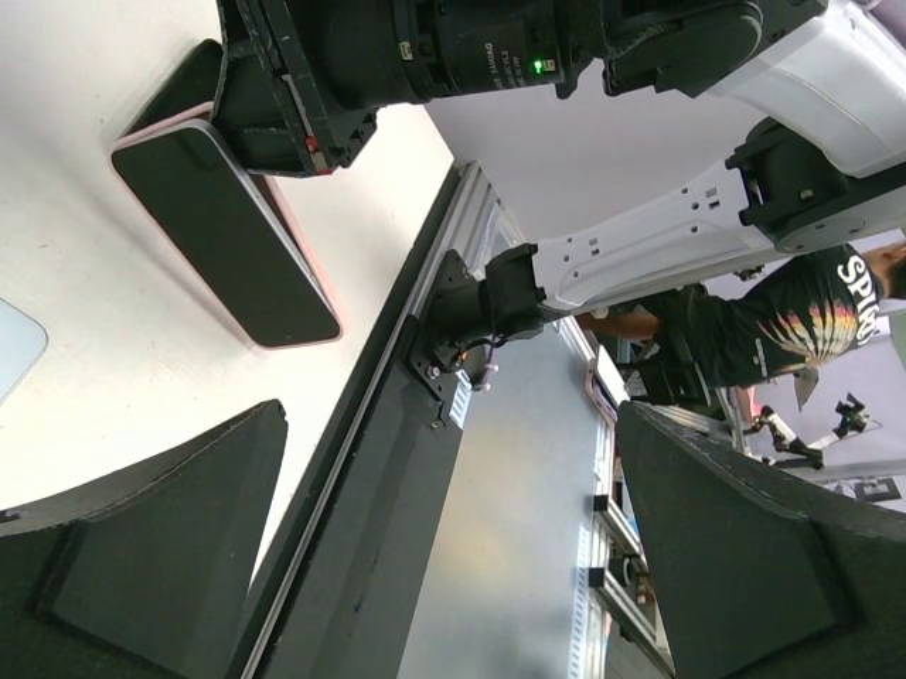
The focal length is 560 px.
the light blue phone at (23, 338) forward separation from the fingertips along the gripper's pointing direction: 10.0 cm.
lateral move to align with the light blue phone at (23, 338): 22.0 cm left.
